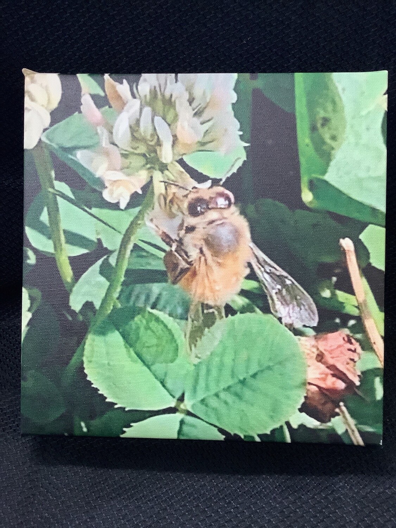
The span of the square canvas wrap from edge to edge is 203 millimetres.
